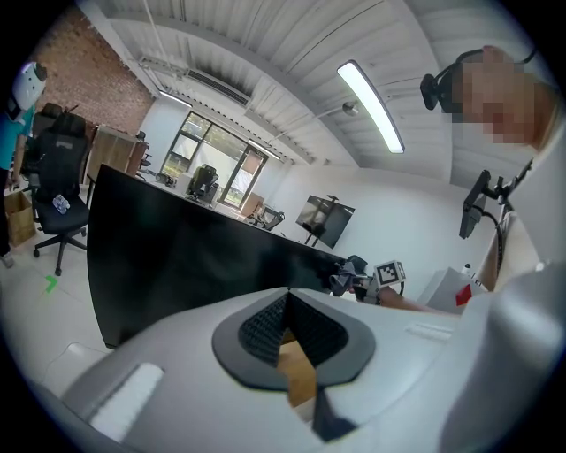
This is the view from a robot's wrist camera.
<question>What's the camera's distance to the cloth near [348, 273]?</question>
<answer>That's 0.40 m.</answer>
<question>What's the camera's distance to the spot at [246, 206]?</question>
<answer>That's 5.02 m.</answer>
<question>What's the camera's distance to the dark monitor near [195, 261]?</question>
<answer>That's 0.18 m.</answer>
